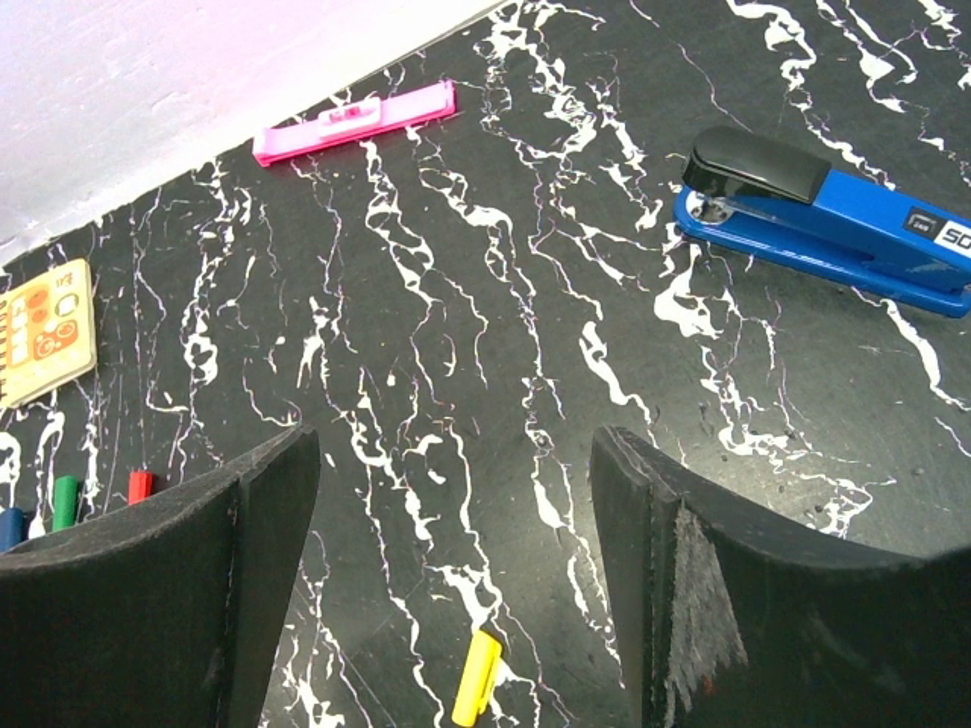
- To push the blue stapler off the farther of the photo's left and right edges, which side of it do I poke, right or left?
- Right
- Turn the image a quarter turn anticlockwise: which of the pink bar or the yellow pen cap @ 478,677 is then nearer the left-hand edge?
- The pink bar
- If the blue stapler slid sideways at a constant speed, which way, right or left, would get it out of the photo later?
- Left
- If the arm drove the camera straight at either of the pink bar or the blue stapler at the same speed, which would leave less time to stop before impact?
- The blue stapler
